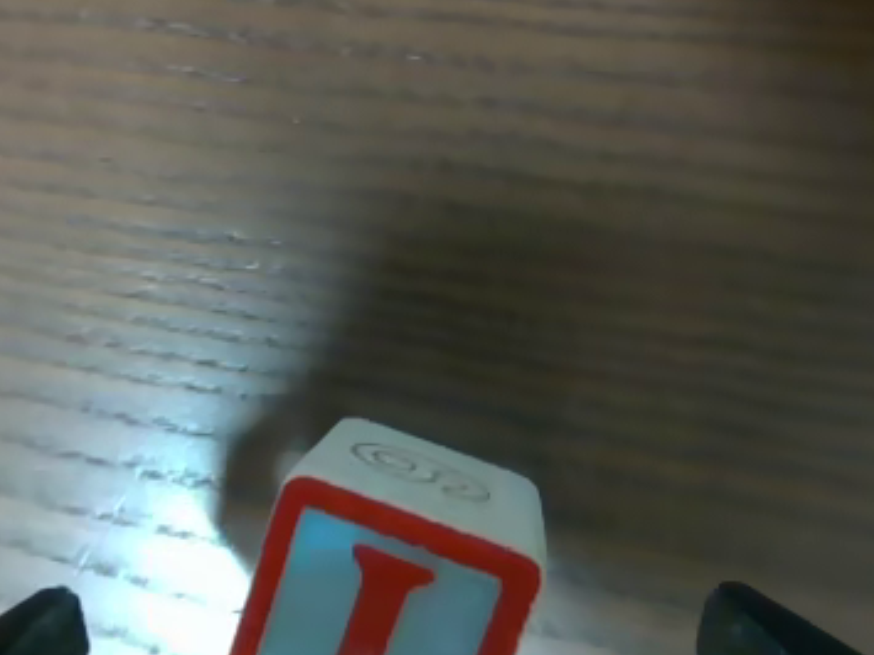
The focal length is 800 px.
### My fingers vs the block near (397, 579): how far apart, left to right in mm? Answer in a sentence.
The lateral offset of the block near (397, 579) from the gripper fingertips is 2 mm to the right.

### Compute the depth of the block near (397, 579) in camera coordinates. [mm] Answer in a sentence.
As far as I can tell, the block near (397, 579) is 85 mm from the camera.

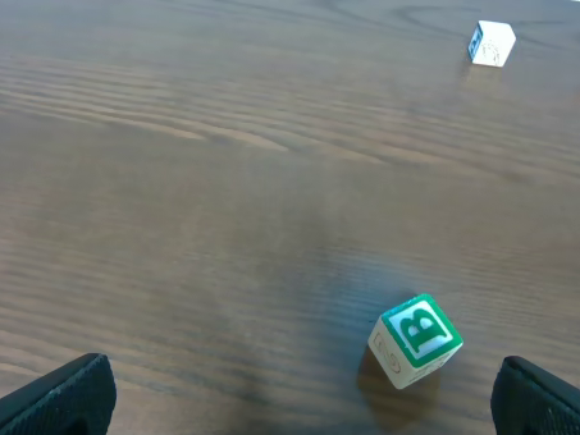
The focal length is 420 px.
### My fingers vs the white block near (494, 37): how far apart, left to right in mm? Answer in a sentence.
The lateral offset of the white block near (494, 37) from the gripper fingertips is 178 mm to the right.

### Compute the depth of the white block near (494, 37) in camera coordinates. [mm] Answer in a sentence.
As far as I can tell, the white block near (494, 37) is 380 mm from the camera.

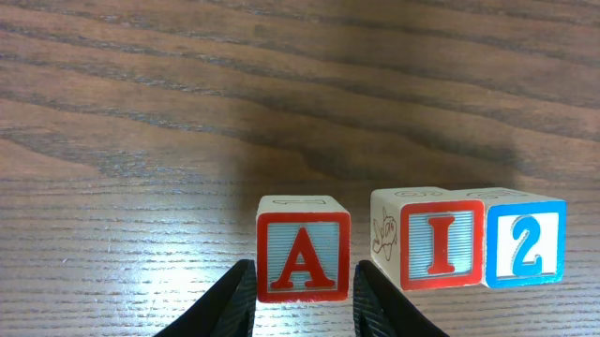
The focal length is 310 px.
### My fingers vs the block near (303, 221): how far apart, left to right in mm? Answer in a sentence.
The lateral offset of the block near (303, 221) from the gripper fingertips is 1 mm to the right.

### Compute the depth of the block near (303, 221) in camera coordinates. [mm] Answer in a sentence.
As far as I can tell, the block near (303, 221) is 91 mm from the camera.

